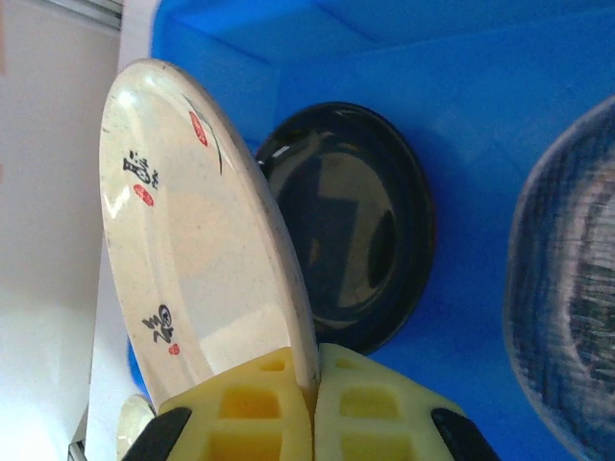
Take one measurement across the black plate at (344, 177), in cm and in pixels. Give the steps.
Physical size ≈ 12.9 cm
Edge pixels: (319, 105), (396, 331)
Apparent size = sqrt((396 - 319)^2 + (331 - 105)^2) = 239 px
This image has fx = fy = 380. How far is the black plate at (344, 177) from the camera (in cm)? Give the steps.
Depth = focal length * physical size / apparent size = 380 * 12.9 / 239 = 20.5 cm
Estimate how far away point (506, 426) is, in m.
0.175
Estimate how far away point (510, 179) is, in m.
0.173
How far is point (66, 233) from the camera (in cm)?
58.2
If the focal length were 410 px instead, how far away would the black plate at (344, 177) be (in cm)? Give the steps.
Depth = focal length * physical size / apparent size = 410 * 12.9 / 239 = 22.1 cm
